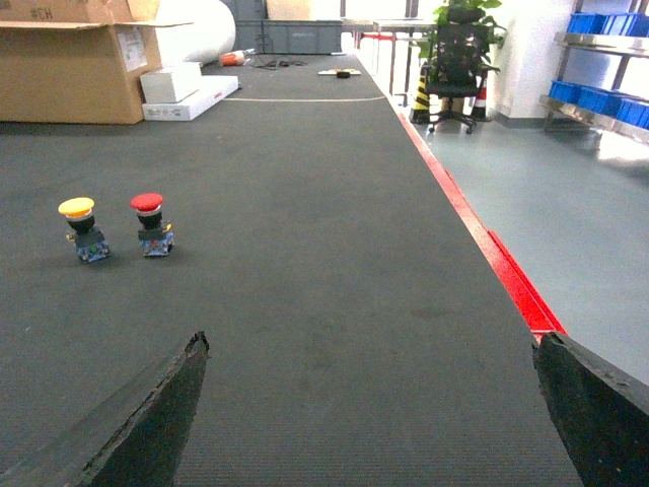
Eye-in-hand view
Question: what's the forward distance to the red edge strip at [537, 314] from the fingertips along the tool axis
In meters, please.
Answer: The remaining forward travel before the fingers are even with the red edge strip at [537, 314] is 0.284m.

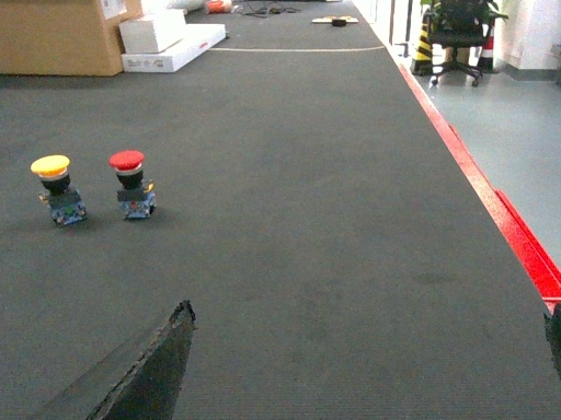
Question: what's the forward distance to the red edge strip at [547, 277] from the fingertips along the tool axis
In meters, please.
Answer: The remaining forward travel before the fingers are even with the red edge strip at [547, 277] is 0.291m.

